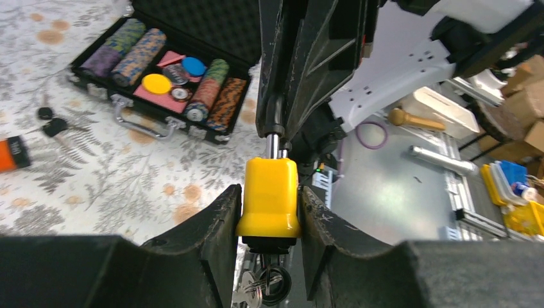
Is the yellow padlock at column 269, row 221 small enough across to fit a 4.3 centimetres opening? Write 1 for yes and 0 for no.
1
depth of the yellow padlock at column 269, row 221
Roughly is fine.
I'd estimate 11 centimetres.
